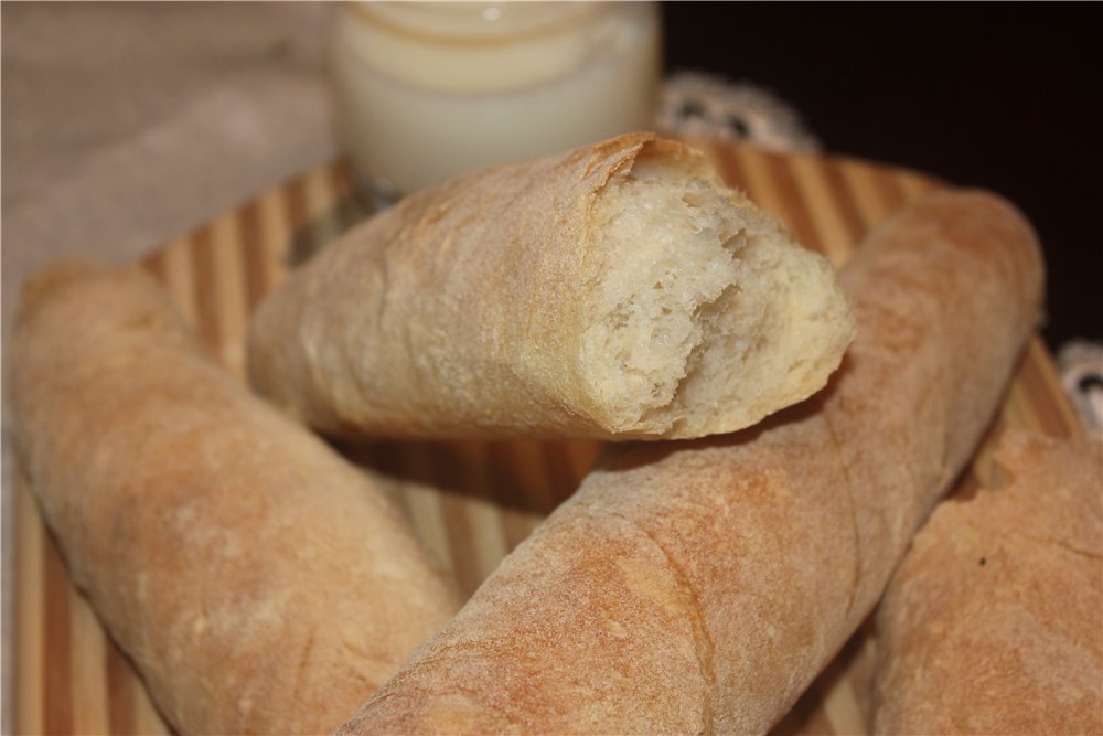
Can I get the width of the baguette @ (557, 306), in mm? ~56 mm
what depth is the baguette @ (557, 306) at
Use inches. ~14.1 in
